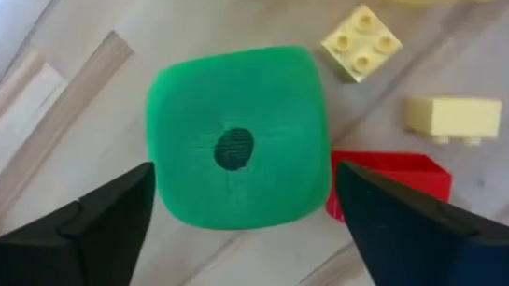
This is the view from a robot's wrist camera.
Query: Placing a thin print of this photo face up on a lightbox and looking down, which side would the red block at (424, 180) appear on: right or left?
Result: Right
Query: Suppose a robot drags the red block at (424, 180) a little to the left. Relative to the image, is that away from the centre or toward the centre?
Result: Toward the centre
